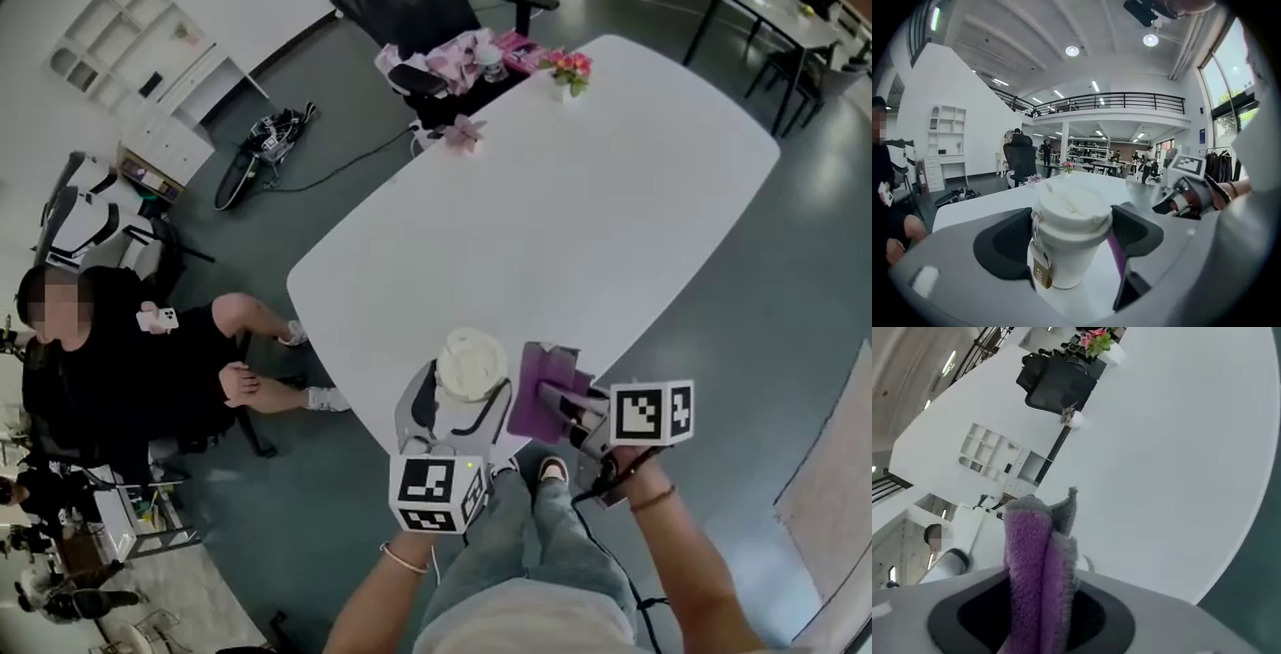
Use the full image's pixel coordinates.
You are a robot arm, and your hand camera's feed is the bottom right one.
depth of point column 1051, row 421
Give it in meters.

3.336 m

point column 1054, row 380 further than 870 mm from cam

yep

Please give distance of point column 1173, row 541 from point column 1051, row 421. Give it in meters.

3.631 m

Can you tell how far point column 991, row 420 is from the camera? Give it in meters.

2.778 m

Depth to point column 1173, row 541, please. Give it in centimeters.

15.3 cm

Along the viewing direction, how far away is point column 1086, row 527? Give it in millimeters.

290 mm

